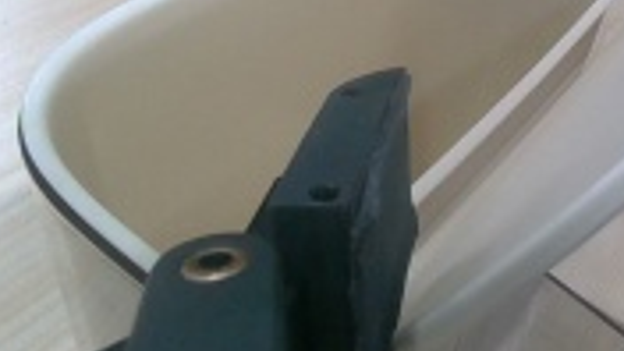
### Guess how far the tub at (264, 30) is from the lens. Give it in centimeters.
Approx. 19.6 cm

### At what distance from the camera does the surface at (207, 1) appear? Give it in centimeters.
Approx. 17.9 cm

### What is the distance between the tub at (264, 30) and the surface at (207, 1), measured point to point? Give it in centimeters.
Approx. 2.1 cm

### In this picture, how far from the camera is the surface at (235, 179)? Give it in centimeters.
Approx. 21.2 cm

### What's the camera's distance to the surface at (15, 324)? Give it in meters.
Approx. 0.276 m

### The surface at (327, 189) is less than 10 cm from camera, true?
Yes

